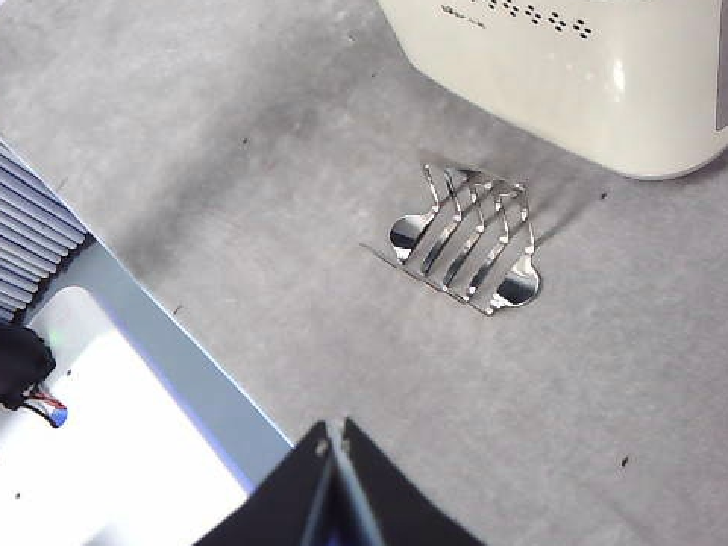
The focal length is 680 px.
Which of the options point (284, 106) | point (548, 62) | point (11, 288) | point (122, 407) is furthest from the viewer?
point (11, 288)

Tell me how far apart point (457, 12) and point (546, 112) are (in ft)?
0.264

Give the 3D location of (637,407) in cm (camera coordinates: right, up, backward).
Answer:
(15.1, -7.4, -38.3)

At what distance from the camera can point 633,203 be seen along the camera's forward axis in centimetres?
43.0

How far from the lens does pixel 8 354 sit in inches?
21.00

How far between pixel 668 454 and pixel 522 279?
0.131 m

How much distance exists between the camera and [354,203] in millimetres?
516

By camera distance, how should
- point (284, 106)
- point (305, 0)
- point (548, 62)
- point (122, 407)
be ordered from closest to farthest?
point (548, 62) < point (122, 407) < point (284, 106) < point (305, 0)

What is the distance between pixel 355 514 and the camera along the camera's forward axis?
0.098 meters

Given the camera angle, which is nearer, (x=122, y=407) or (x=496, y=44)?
(x=496, y=44)

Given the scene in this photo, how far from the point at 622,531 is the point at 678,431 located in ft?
0.200

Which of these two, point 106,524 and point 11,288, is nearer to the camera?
point 106,524

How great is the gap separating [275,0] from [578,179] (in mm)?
347

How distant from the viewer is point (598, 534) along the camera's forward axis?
1.200ft

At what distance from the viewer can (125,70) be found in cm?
69.5

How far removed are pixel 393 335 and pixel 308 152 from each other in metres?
0.181

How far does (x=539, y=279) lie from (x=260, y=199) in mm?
238

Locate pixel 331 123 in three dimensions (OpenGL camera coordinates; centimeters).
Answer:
(-2.6, 12.0, -55.7)

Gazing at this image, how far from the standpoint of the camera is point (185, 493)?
1.584 ft

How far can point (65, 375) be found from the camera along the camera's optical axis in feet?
1.878

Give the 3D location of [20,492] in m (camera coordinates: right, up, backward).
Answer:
(-0.279, -0.178, -0.540)

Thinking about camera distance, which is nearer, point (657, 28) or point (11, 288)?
point (657, 28)

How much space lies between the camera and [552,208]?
45.0 centimetres
